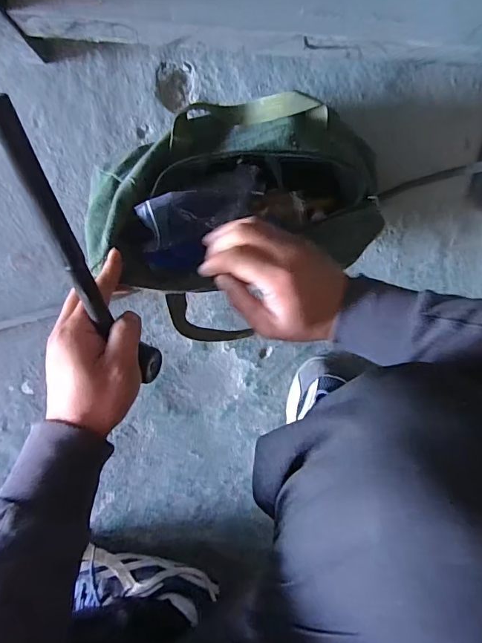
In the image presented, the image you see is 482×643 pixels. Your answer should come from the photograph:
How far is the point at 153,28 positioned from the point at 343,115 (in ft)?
0.885

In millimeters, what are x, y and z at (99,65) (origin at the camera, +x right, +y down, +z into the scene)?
(-179, -321, 473)

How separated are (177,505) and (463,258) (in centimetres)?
53.6

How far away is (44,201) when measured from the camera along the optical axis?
24.7 cm

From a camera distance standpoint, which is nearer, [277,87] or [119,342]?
[119,342]

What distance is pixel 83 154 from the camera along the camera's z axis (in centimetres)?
49.5

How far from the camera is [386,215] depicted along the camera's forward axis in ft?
1.853

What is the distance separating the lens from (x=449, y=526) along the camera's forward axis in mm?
189

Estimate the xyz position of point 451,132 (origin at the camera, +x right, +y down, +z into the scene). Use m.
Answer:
(0.295, -0.265, 0.552)

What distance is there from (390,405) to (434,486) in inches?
1.64

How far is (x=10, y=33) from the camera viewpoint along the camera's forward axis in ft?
1.257

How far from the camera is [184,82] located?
0.496m

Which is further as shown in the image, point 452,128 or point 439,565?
point 452,128

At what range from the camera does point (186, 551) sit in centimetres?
65.1

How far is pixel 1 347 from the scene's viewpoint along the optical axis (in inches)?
21.31

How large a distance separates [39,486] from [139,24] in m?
0.418

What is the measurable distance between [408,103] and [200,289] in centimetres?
39.2

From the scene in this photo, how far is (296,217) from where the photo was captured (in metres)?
0.517

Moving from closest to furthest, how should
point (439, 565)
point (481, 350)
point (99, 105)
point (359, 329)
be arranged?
point (439, 565), point (481, 350), point (359, 329), point (99, 105)

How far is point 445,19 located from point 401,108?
0.132 meters

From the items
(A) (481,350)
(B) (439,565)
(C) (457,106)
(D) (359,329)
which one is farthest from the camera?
(C) (457,106)

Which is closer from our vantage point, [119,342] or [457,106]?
[119,342]

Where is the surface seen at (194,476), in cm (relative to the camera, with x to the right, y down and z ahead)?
(-6.6, 21.1, 61.7)
